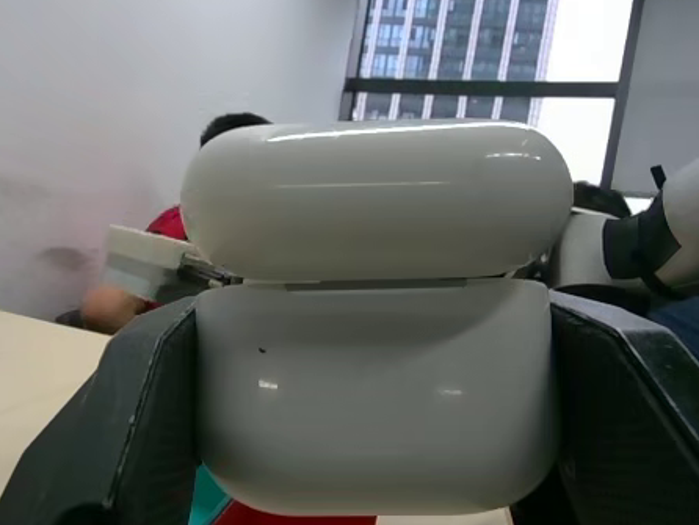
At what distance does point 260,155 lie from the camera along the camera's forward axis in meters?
0.08

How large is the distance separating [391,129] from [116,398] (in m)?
0.05

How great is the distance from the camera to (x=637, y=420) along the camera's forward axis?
0.07 metres

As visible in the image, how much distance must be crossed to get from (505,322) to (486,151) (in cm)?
2.3

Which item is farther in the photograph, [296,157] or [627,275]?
[627,275]

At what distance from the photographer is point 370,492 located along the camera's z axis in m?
0.08

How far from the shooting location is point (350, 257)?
81mm

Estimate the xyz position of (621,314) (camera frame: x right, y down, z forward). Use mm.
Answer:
(37, 7, 86)

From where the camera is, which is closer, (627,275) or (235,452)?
(235,452)

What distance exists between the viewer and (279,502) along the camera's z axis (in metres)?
0.08

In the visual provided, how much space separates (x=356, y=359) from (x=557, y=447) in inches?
1.19

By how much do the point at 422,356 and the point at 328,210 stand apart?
0.02 m

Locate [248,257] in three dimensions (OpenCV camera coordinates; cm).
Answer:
(-1.4, -0.1, 8.1)

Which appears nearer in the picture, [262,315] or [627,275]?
[262,315]

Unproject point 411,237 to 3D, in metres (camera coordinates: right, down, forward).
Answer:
(0.008, -0.003, 0.079)

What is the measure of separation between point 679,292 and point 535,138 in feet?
1.08

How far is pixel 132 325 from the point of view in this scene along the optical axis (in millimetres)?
87

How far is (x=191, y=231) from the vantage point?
8.1cm

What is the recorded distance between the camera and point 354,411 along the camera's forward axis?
0.08m

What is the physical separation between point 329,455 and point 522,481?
0.082 feet

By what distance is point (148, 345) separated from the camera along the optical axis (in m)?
0.08
